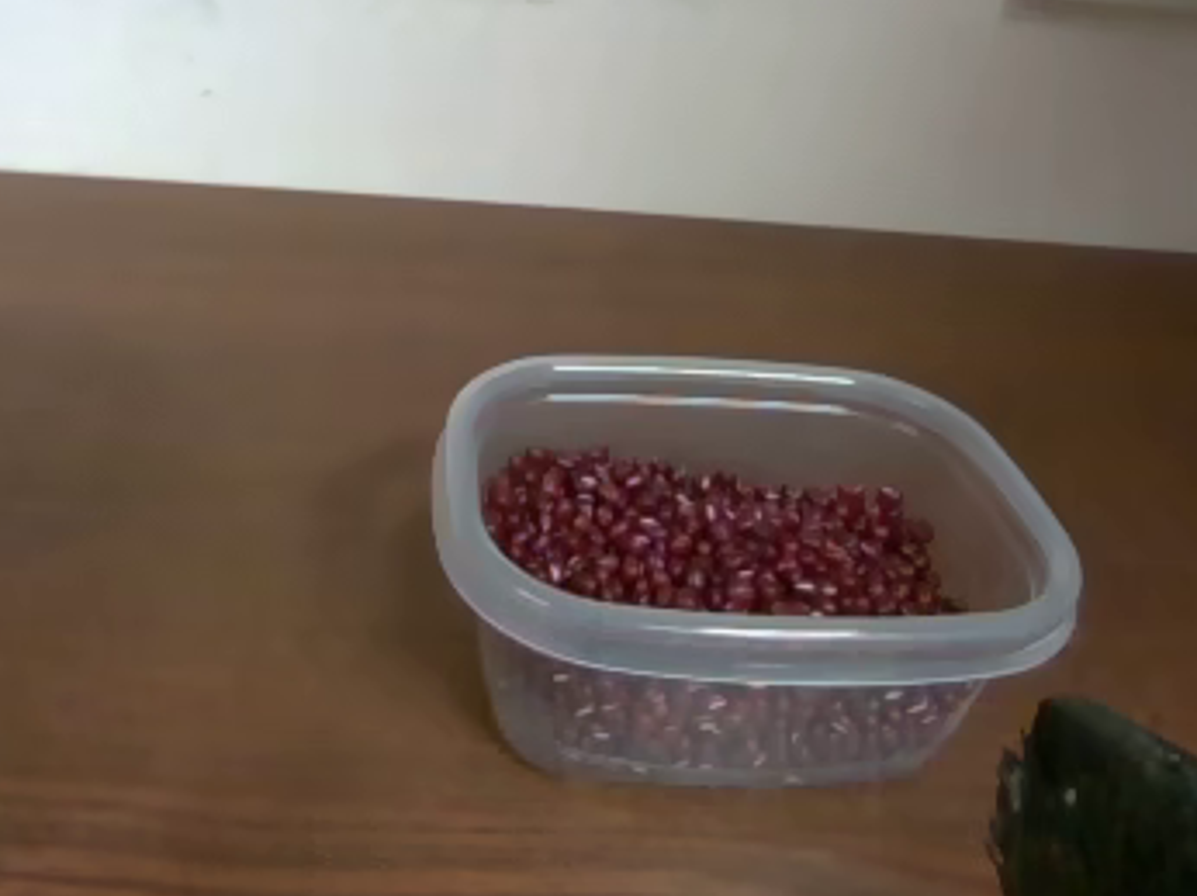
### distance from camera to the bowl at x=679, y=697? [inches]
approx. 10.4 inches

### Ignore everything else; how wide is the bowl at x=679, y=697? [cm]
approx. 15.4 centimeters

